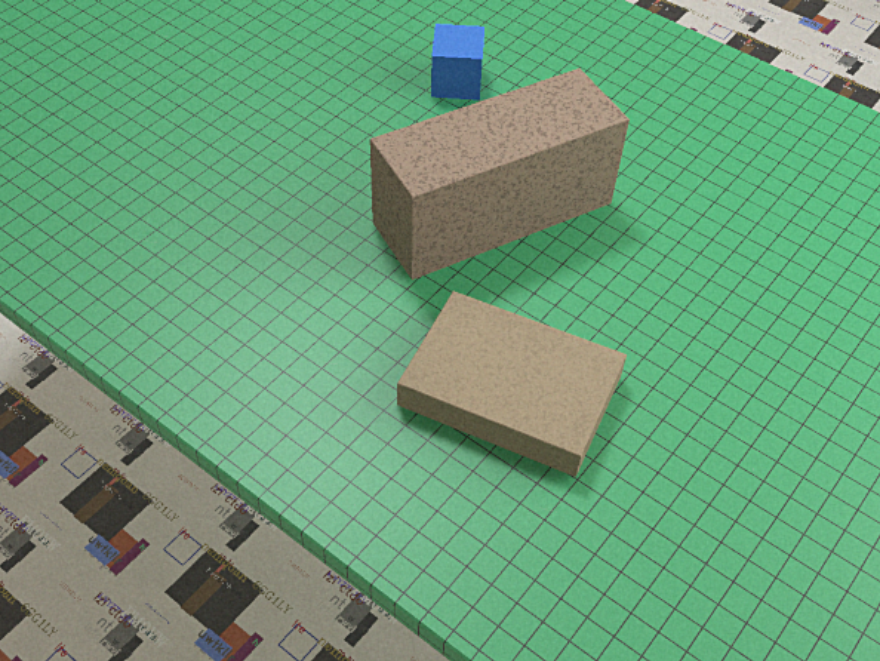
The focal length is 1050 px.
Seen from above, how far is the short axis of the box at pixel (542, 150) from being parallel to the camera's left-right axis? 60 degrees.
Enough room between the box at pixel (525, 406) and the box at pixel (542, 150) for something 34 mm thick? Yes.
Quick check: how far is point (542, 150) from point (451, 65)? 248 mm.
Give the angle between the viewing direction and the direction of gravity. 39 degrees.
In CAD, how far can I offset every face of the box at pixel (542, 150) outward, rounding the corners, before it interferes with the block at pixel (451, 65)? 125 mm.
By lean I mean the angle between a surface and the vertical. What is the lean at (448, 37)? 90 degrees.
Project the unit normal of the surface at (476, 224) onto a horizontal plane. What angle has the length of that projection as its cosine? 0 degrees.
